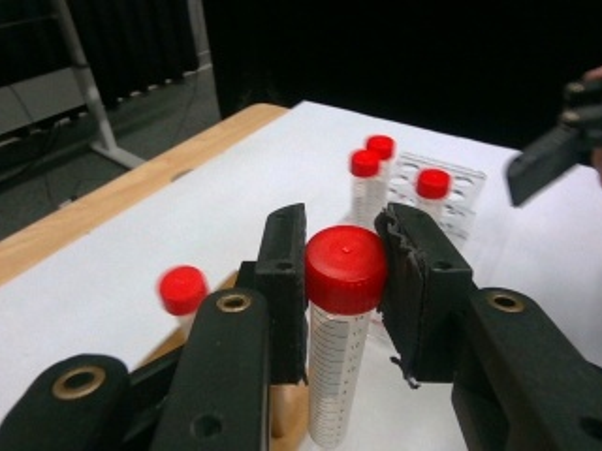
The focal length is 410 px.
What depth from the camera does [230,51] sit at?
4.697ft

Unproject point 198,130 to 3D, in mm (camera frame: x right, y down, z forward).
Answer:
(-485, -450, 1941)

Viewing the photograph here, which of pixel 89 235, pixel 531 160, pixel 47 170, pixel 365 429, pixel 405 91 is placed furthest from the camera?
pixel 47 170

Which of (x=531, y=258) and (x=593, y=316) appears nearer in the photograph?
(x=593, y=316)

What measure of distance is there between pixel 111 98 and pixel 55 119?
1.014ft

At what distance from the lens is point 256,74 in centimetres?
148.0

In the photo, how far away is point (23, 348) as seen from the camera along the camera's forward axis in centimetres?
31.2

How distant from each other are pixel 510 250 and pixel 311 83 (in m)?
1.057

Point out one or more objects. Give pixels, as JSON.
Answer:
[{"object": "tube", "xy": [343, 318]}]

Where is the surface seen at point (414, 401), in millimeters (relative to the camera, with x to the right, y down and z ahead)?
(76, 117, 270)

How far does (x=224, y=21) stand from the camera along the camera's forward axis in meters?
1.368

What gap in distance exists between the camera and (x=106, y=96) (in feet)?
7.118

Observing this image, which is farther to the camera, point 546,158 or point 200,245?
point 200,245

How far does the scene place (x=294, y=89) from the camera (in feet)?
4.538

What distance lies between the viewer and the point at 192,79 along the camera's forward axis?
2541 millimetres

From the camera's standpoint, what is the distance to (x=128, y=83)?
7.381 ft

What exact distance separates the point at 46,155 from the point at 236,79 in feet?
3.281

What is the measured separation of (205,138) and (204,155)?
54 millimetres
